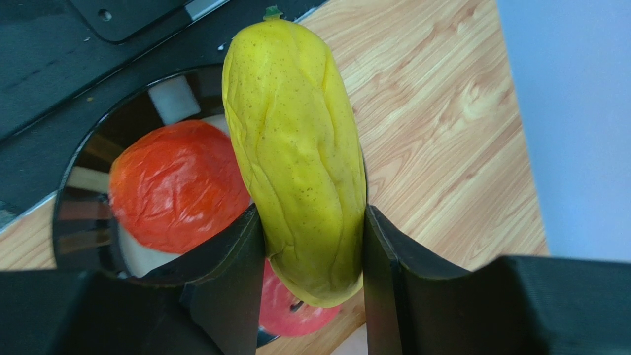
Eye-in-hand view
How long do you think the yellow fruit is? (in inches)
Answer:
Physically, the yellow fruit is about 4.6 inches in length.
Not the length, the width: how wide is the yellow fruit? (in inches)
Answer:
The true width of the yellow fruit is 1.9 inches.
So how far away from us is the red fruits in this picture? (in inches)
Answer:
The z-distance from the camera to the red fruits is 6.2 inches.
